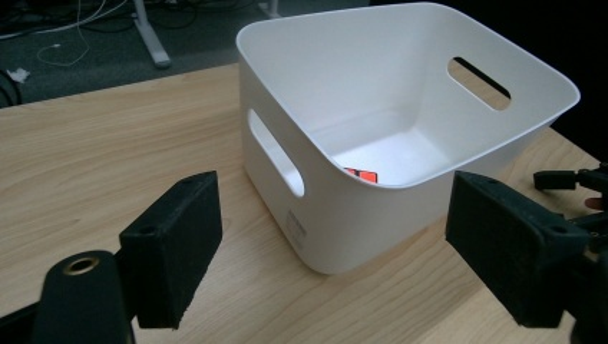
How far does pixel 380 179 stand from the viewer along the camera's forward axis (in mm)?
360

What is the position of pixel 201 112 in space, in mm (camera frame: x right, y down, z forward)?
(-128, -75, 387)

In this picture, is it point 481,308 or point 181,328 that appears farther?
point 481,308

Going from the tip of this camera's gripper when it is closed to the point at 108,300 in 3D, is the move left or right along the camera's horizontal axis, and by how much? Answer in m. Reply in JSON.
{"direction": "left", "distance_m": 0.043}

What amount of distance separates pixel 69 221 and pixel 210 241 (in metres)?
0.261

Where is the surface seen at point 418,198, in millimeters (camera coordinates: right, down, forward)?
(70, 16, 192)

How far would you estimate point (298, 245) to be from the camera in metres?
0.260

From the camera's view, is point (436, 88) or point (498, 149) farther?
point (436, 88)

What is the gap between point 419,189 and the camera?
0.584ft

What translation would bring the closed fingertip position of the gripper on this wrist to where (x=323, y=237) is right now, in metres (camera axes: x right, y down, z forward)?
(0.004, 0.038, 0.105)

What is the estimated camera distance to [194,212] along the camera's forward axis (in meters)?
0.079

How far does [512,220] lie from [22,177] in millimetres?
385

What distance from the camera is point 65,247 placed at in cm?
25.9

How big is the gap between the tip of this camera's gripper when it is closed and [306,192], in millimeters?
93

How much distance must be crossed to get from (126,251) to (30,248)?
272mm

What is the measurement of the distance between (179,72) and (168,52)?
0.578 ft

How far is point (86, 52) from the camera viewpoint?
1437mm

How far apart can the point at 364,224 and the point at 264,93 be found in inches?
4.17

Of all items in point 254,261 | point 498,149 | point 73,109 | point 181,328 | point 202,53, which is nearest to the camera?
point 498,149

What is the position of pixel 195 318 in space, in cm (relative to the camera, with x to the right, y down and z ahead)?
(-8.5, 11.5, 24.2)

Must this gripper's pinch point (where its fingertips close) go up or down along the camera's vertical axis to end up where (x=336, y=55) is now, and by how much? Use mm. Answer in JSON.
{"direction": "up", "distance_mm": 130}

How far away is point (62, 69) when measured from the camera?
134.0 cm

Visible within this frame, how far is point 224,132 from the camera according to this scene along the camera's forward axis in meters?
0.372

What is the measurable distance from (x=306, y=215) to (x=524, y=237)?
0.531ft

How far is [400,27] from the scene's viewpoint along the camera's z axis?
343 millimetres

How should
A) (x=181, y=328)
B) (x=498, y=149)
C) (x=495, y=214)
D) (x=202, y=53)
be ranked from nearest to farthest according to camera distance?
(x=495, y=214)
(x=498, y=149)
(x=181, y=328)
(x=202, y=53)

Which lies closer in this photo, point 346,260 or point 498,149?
point 498,149
